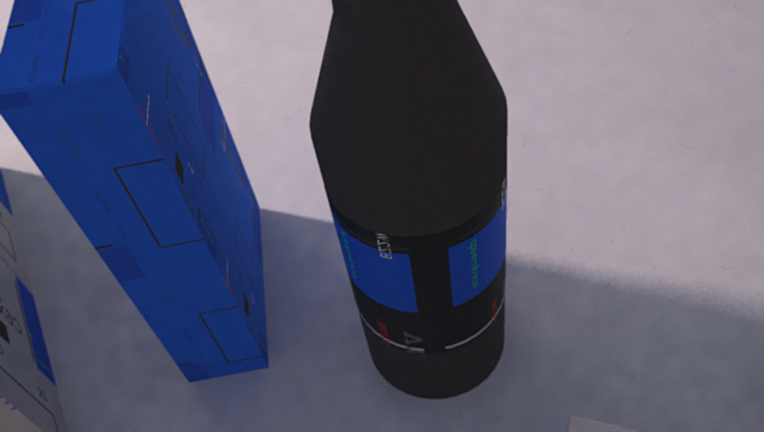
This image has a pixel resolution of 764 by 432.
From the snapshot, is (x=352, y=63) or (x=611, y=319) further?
(x=611, y=319)

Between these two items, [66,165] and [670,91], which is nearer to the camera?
[66,165]

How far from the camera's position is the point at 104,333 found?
1.189ft

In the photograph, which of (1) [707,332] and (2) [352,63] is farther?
(1) [707,332]

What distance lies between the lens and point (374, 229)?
0.23m

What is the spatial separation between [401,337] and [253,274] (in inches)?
3.57

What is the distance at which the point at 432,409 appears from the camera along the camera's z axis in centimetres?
32.0

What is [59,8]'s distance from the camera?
22.7 cm

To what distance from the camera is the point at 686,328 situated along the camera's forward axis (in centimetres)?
32.9

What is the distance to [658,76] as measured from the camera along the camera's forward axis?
42.4 cm

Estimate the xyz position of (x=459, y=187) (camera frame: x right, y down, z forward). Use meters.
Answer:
(0.022, -0.008, 0.220)

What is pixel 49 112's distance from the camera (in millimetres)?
213

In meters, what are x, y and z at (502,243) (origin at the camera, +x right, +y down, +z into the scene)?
(0.042, 0.009, 0.267)

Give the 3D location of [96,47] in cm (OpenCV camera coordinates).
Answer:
(-7.9, -4.7, 21.3)

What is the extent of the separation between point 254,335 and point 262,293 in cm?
4.0

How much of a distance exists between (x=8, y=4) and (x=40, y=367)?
0.32 meters

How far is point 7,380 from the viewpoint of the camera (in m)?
0.29

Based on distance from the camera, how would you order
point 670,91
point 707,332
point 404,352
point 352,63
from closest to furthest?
point 352,63, point 404,352, point 707,332, point 670,91

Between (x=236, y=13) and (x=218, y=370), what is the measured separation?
0.26m

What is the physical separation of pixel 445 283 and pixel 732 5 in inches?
12.08

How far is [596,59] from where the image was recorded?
0.44 meters

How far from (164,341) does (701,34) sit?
33.6 centimetres

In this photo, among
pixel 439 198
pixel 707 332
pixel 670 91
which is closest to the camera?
pixel 439 198
